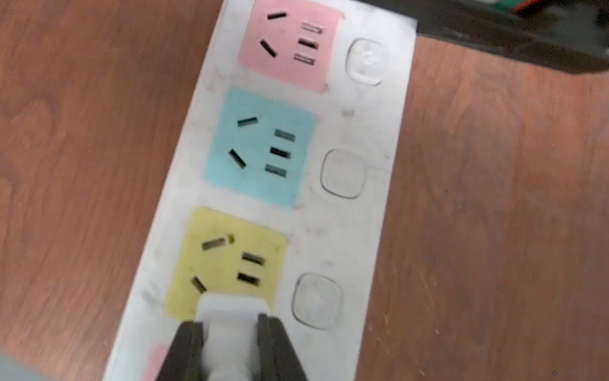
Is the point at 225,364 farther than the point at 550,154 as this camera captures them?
No

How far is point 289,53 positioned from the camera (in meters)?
0.125

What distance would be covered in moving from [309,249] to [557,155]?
0.143 meters

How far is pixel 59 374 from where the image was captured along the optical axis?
13.2 centimetres

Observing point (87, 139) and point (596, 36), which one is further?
point (87, 139)

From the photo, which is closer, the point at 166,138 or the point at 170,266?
the point at 170,266

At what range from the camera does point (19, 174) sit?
0.131 m

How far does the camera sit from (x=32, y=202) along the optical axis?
132mm

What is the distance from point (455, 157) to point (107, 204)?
155 mm

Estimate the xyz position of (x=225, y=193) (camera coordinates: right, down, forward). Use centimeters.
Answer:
(-2.6, 0.1, 11.8)

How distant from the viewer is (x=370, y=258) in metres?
0.128

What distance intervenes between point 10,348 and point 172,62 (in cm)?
12.1

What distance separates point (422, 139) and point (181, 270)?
0.121 metres

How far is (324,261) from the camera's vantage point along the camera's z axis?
4.88 inches

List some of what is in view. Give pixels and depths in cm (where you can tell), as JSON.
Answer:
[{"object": "yellow socket", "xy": [228, 260], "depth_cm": 11.7}, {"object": "white power strip", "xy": [361, 128], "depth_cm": 13.0}, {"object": "white plug", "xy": [231, 305]}]

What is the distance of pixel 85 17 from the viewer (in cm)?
14.2

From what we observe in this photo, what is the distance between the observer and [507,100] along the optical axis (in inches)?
7.65

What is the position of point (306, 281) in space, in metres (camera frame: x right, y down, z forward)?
(-0.001, 0.026, 0.122)
